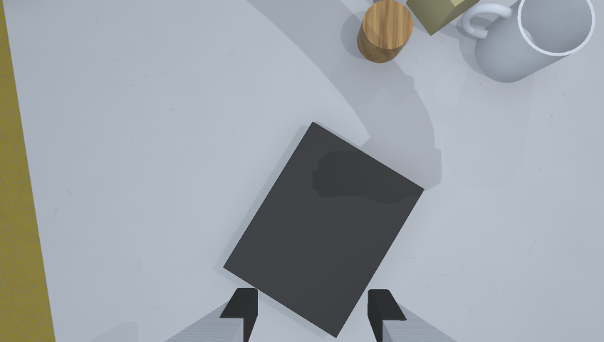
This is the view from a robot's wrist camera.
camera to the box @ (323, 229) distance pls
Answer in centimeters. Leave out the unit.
37.7
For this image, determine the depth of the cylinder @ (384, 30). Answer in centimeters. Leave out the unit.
37.3
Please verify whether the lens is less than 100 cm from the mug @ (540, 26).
yes
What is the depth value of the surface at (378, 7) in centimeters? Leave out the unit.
37.4
